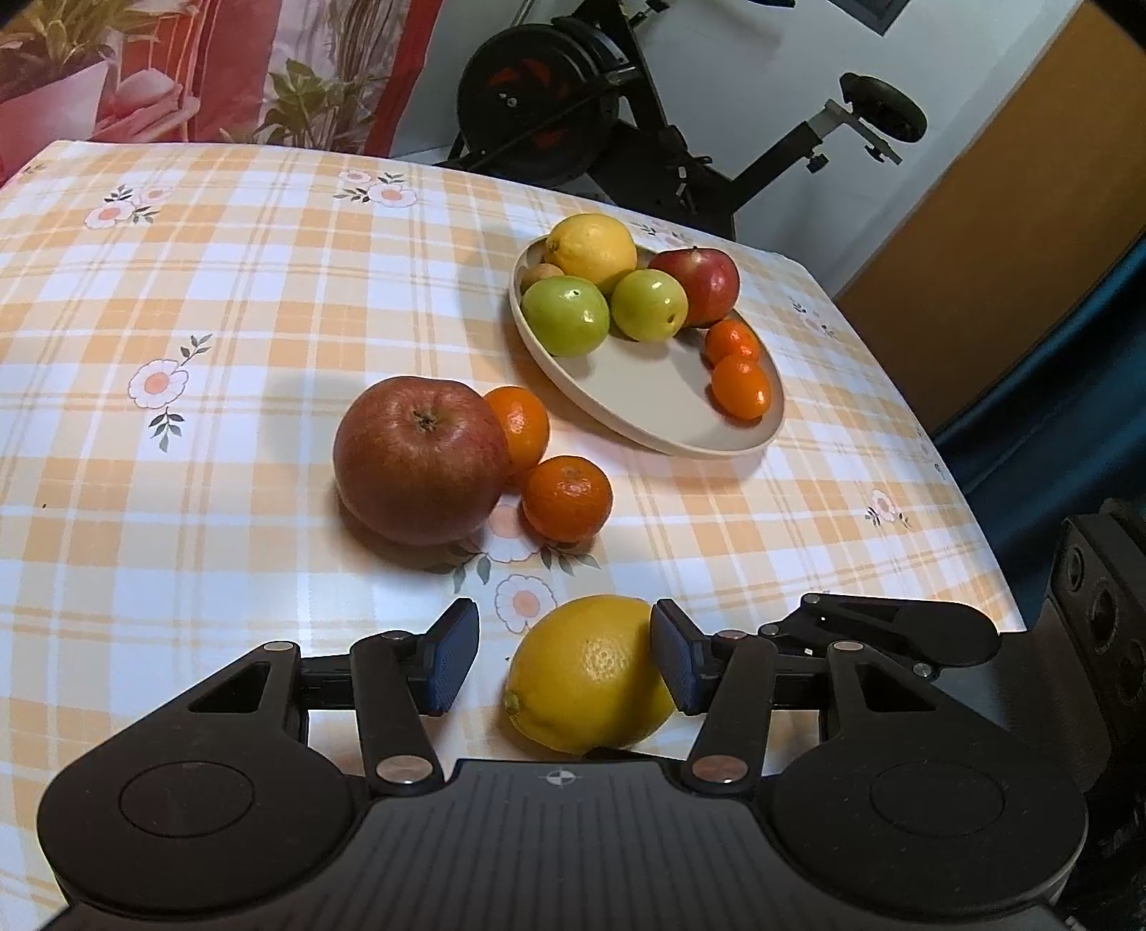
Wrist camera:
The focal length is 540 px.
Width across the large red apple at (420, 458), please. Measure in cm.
roughly 6.4 centimeters
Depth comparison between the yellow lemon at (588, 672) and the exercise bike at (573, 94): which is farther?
The exercise bike, I'd say.
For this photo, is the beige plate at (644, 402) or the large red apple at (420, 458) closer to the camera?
It looks like the large red apple is nearer.
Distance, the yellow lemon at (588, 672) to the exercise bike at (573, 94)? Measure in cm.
approx 132.0 centimeters
